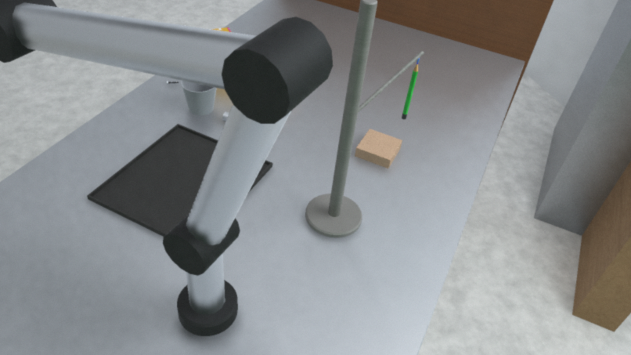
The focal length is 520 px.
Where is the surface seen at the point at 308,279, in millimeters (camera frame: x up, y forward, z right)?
(-190, 980, -13)

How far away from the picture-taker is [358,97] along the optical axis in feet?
2.927

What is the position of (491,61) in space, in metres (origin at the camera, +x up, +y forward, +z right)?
(0.369, 1.672, 0.559)

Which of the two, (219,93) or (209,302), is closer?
(209,302)

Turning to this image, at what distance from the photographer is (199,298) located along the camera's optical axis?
2.738 ft

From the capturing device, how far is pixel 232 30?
1.671 metres

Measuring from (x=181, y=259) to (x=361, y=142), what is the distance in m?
0.617

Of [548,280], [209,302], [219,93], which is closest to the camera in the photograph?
[209,302]

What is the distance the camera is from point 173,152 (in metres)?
1.206

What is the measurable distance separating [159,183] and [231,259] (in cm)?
25.9

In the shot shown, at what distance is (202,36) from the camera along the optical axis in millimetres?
537

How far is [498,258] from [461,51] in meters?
1.032

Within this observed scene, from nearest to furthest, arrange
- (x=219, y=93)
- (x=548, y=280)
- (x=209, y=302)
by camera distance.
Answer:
1. (x=209, y=302)
2. (x=219, y=93)
3. (x=548, y=280)

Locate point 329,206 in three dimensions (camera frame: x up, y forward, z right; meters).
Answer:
(-0.059, 1.075, 0.030)

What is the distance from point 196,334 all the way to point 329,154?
549mm

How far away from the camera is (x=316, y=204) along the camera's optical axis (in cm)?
110.9

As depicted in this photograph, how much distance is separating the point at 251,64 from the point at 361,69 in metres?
0.403

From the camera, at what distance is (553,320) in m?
2.093

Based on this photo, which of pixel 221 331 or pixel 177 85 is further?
pixel 177 85

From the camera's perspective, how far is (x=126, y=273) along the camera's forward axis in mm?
953

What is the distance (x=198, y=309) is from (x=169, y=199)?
0.314 metres

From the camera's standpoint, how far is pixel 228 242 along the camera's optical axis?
774 millimetres
